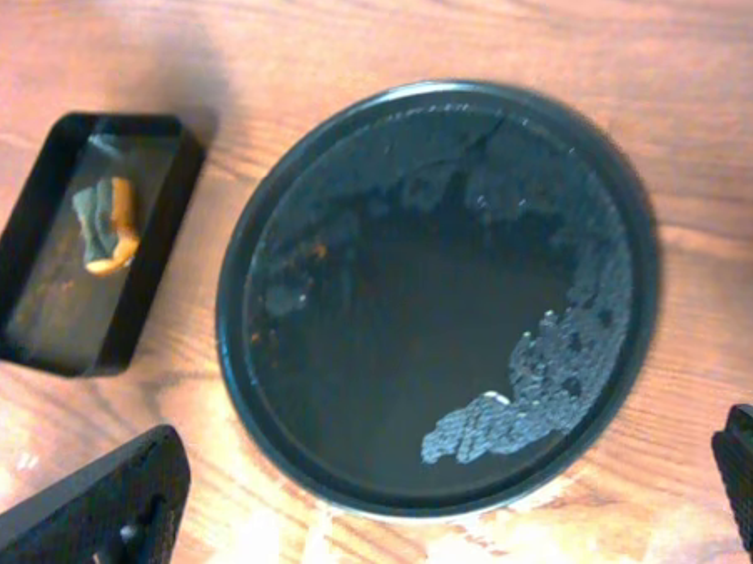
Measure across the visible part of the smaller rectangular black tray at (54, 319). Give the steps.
True size ≈ 27.4 cm
Edge pixels: (36, 367), (129, 115)
Size in the image = √((129 − 36)² + (367 − 115)²) = 269 px
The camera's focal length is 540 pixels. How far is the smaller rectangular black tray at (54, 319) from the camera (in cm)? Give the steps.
Depth = focal length × true size / size in the image = 540 × 27.4 / 269 = 55.0 cm
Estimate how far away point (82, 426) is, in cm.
49.4
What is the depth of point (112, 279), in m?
0.537
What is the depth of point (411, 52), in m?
0.532
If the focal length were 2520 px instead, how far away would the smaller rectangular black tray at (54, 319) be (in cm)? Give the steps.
Depth = focal length × true size / size in the image = 2520 × 27.4 / 269 = 256.7 cm
